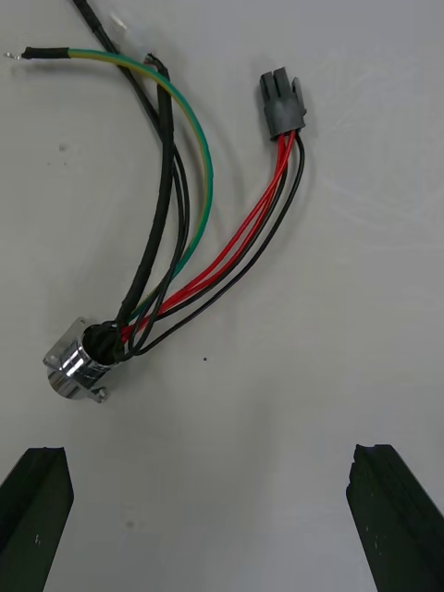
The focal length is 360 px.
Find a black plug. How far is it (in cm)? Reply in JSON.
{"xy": [284, 107], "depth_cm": 15.9}
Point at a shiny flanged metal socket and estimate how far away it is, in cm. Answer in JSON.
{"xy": [68, 366], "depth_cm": 16.7}
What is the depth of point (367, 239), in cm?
17.0
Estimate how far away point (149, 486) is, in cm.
19.6
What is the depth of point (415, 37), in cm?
15.5
